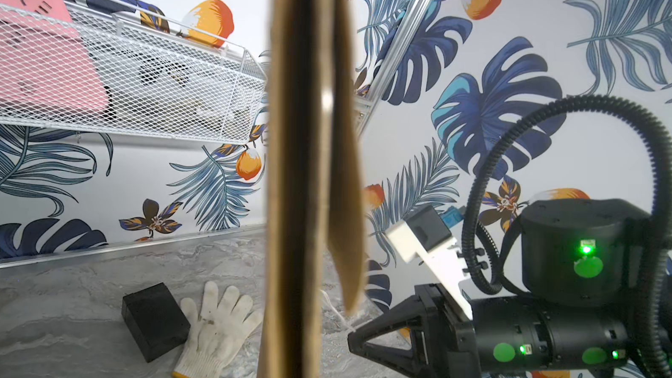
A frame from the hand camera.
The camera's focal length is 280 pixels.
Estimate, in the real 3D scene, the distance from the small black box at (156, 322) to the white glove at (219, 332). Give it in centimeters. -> My estimate is 11.5 cm.
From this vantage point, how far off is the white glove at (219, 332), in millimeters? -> Looks like 534 mm.
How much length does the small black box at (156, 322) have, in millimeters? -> 109 mm or so.
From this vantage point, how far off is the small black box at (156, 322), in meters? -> Close to 0.466 m.
